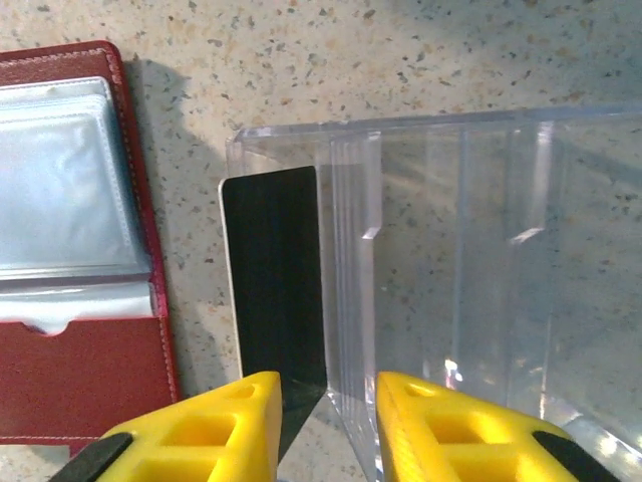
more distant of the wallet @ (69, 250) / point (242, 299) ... The wallet @ (69, 250)
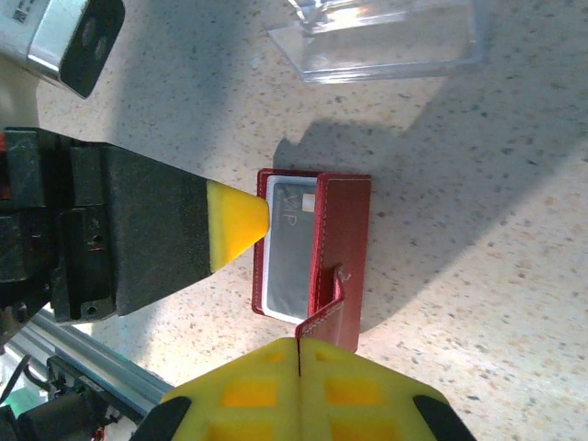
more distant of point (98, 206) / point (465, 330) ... Point (465, 330)
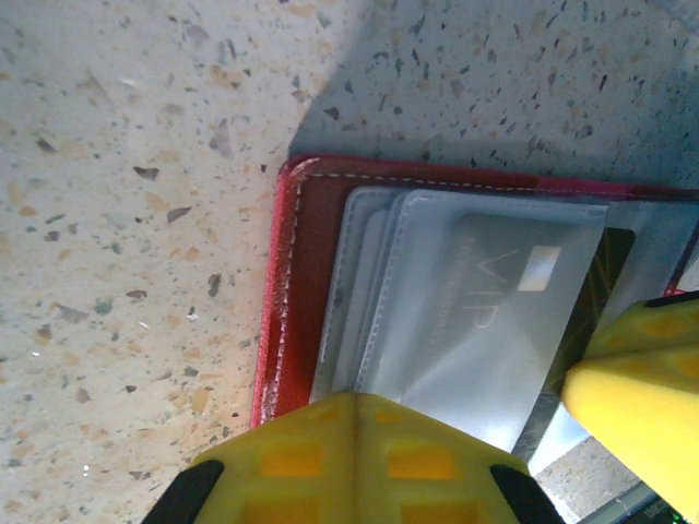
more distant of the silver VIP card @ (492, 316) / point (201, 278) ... The silver VIP card @ (492, 316)
